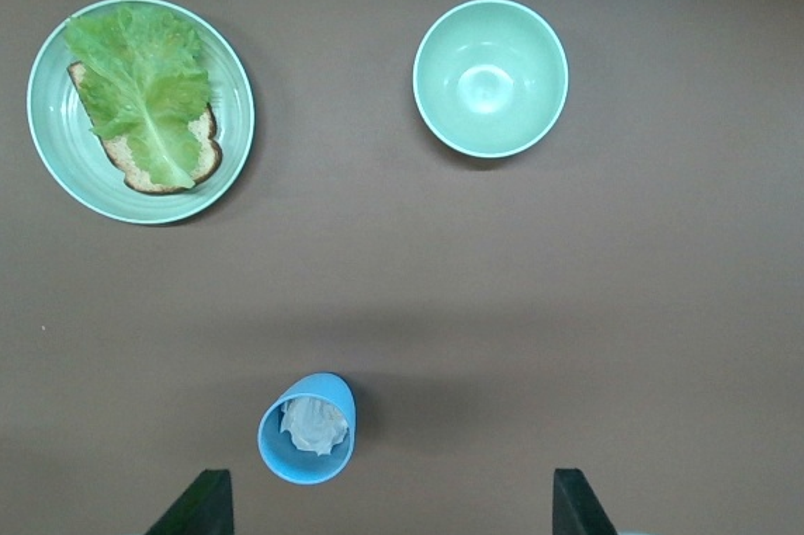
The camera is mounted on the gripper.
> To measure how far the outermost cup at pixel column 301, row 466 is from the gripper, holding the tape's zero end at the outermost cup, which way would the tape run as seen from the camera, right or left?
right
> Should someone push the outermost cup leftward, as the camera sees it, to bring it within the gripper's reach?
no
